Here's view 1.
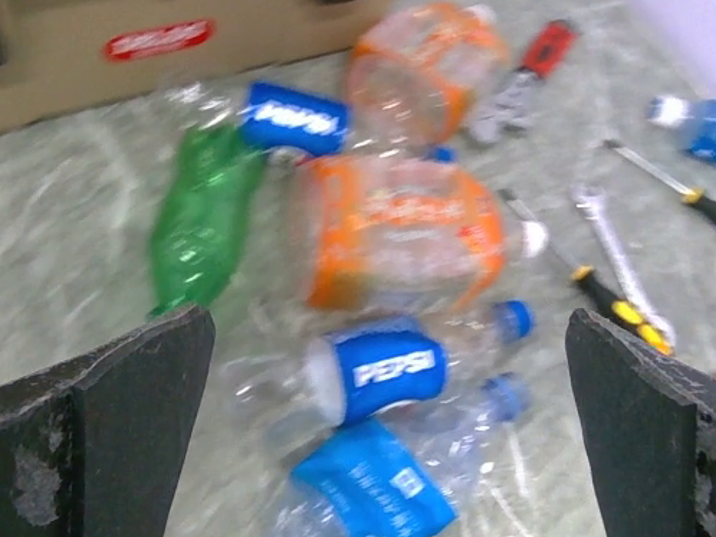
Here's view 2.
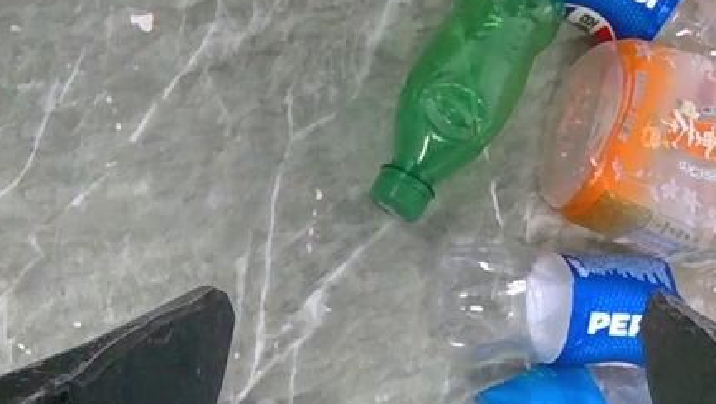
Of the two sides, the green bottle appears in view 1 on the left.
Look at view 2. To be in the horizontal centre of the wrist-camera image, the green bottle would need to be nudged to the left.
